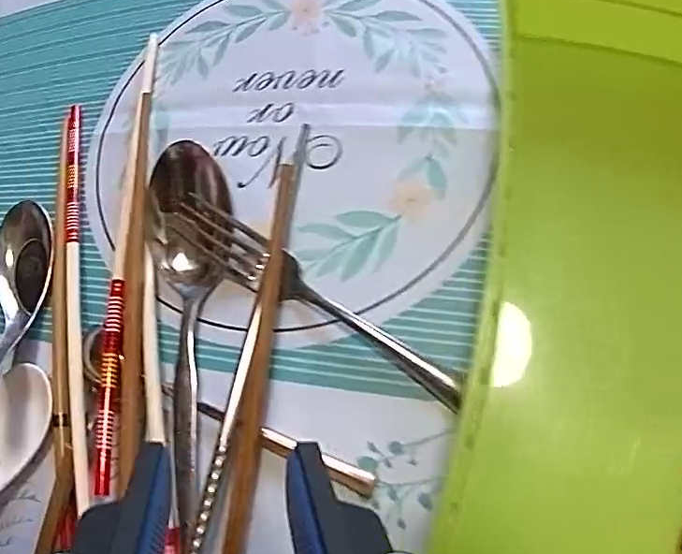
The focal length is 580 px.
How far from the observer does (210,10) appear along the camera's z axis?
0.286 meters

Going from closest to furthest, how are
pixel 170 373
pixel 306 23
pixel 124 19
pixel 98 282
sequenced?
pixel 170 373 < pixel 98 282 < pixel 306 23 < pixel 124 19

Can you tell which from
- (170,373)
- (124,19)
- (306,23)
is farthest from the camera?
(124,19)

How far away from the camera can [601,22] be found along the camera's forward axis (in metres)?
0.217

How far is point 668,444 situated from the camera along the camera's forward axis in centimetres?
17.7

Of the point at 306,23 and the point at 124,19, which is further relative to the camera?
the point at 124,19

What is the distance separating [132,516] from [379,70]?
219 mm

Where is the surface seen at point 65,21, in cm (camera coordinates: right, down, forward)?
(-17.0, -17.0, 31.4)

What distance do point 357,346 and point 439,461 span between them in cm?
5.2

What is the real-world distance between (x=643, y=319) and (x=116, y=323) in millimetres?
205

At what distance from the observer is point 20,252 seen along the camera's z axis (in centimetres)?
25.2

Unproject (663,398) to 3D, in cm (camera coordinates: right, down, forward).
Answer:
(12.0, 4.1, 18.2)

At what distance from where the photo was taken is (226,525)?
19.2 cm

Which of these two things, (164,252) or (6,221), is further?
(6,221)

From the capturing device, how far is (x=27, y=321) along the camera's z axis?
9.41 inches

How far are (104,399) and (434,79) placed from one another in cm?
19.5

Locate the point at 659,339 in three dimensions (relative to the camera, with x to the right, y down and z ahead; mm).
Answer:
(120, 21, 189)

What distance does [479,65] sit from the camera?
0.796ft

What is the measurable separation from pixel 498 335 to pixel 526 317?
1.3 centimetres

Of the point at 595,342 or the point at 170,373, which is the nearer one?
the point at 595,342

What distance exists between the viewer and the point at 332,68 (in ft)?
0.842

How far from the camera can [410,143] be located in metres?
0.236

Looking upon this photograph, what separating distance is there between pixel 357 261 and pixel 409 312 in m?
0.029
